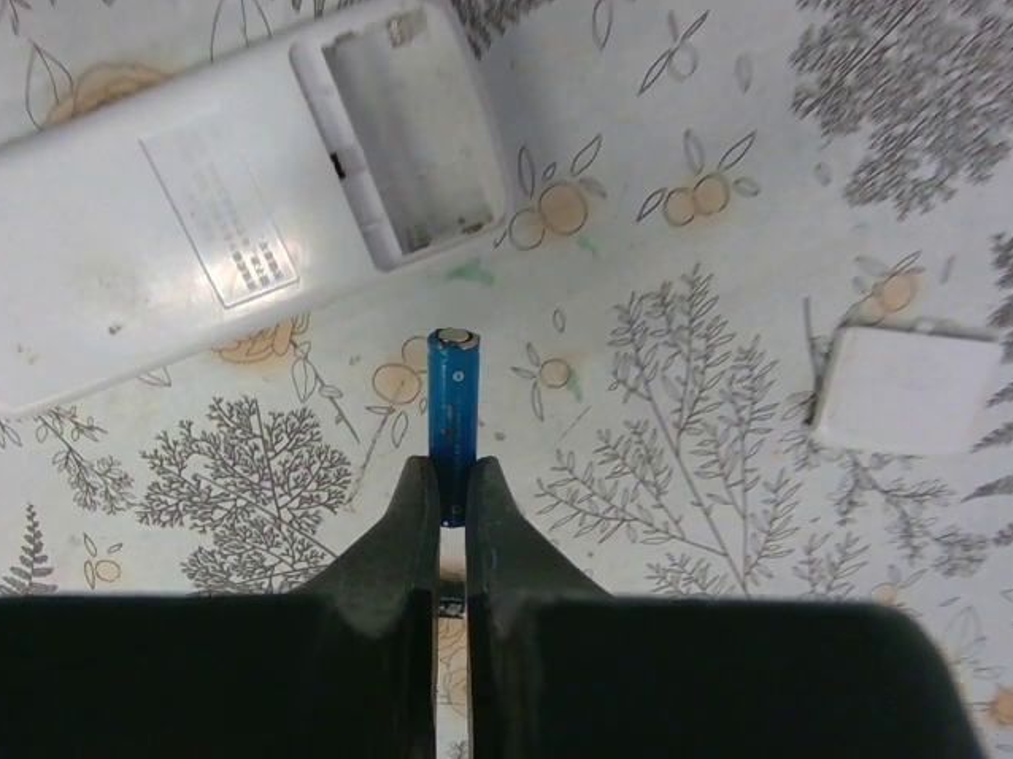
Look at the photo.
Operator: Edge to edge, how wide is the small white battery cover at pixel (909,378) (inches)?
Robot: 1.4 inches
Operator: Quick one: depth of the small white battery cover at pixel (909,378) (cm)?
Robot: 18.7 centimeters
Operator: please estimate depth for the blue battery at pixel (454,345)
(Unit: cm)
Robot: 12.8 centimeters
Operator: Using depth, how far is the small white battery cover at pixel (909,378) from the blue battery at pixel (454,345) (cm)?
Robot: 13.7 centimeters
